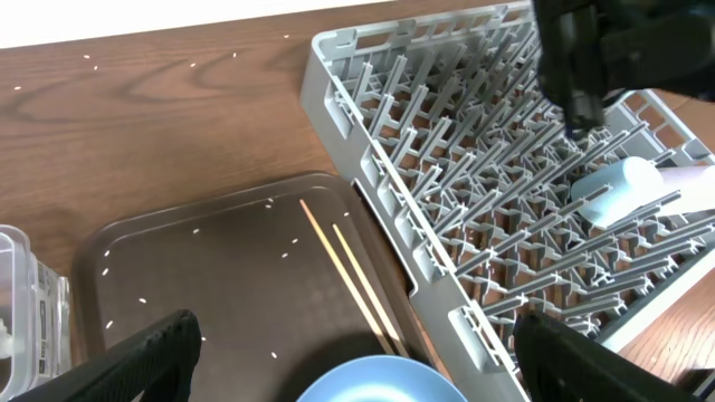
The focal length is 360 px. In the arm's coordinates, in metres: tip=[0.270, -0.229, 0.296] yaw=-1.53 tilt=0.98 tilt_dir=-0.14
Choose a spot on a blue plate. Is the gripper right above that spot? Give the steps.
Blue plate: at (375, 379)
Going straight down, the gripper lands at: (279, 381)
Gap right in the picture ≈ 0.087 m
Gap up in the picture ≈ 0.002 m
Picture right, in the arm's axes = (cos(yaw), sin(yaw)) = (cos(-1.53), sin(-1.53)) = (0.041, -0.999)
Picture up, in the arm's axes = (-sin(yaw), cos(yaw)) = (0.999, 0.041)
Move = gap right · picture right + gap up · picture up = 0.087 · (0.041, -0.999) + 0.002 · (0.999, 0.041) = (0.006, -0.087) m
Goal = tip + move = (0.270, -0.229) + (0.006, -0.087) = (0.276, -0.316) m
Distance to move = √(0.006² + (-0.087)²) = 0.087 m
Lined up (within 0.02 m)? 0.087 ≥ 0.02, so no
